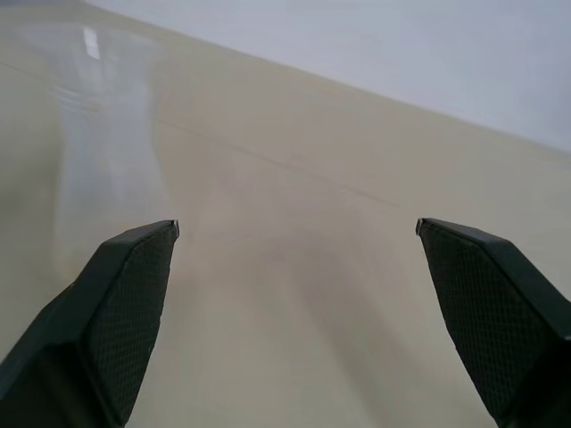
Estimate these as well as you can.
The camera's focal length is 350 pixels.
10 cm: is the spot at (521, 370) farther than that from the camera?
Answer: No
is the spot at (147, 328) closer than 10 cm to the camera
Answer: Yes
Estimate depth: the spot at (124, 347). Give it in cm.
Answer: Approximately 6.6 cm
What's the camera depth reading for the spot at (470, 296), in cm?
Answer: Approximately 7.6 cm
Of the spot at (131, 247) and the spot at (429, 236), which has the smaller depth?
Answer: The spot at (131, 247)
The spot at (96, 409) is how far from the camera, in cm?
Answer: Approximately 6.0 cm
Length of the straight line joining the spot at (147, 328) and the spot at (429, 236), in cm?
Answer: Approximately 7.5 cm
